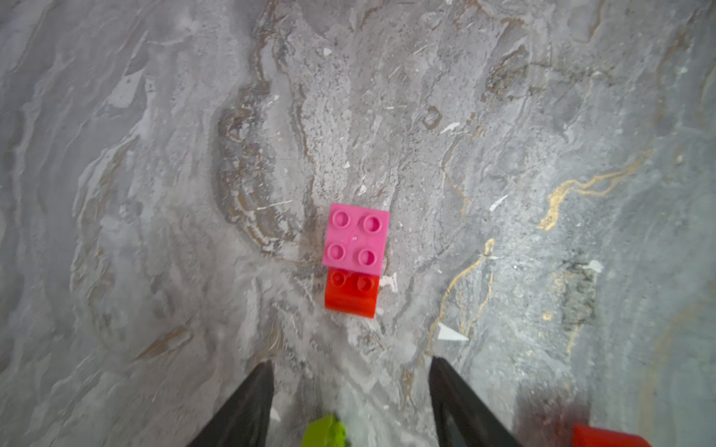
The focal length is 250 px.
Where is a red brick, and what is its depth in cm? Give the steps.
Position in the image: (352, 296)
Edges: (325, 288), (377, 298)
Apparent size = √((377 - 325)² + (298 - 288)²) = 53 px
True size ≈ 3.0 cm
Depth = focal length · true size / apparent size = 250 · 3.0 / 53 = 14.2 cm
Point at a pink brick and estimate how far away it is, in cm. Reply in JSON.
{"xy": [355, 235], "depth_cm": 12.8}
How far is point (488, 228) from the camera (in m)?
0.16
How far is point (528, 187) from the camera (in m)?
0.15
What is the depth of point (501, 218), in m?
0.15
